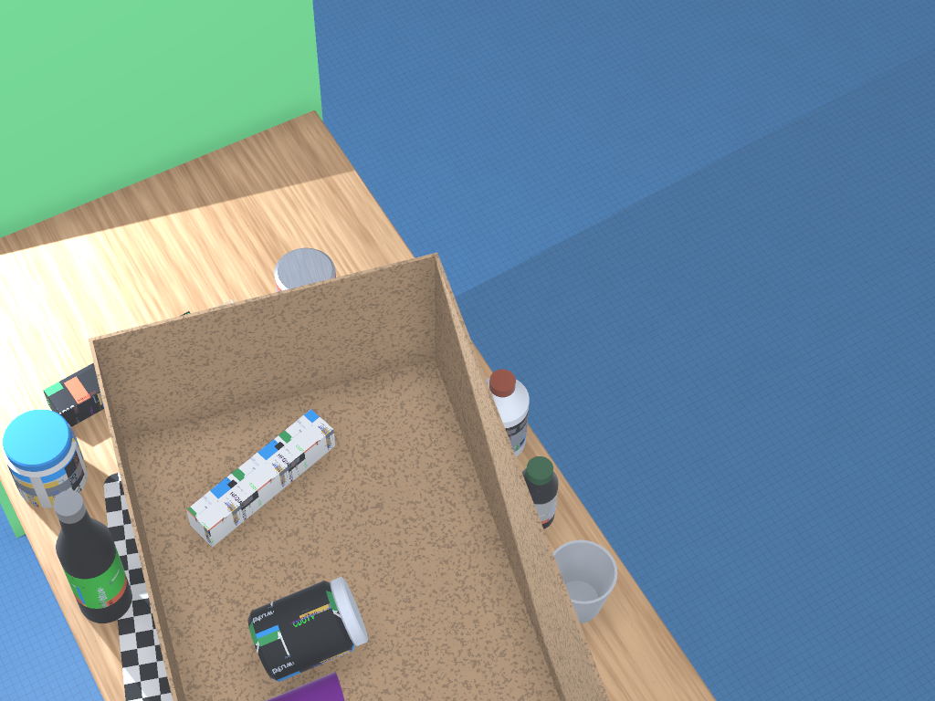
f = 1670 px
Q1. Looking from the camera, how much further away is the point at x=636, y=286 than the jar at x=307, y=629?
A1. 1.26 m

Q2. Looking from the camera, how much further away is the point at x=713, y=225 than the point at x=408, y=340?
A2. 1.10 m

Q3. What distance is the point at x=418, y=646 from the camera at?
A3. 1.87 m

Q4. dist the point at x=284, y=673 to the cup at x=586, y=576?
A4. 0.36 m

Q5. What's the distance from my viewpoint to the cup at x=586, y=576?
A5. 1.90 m

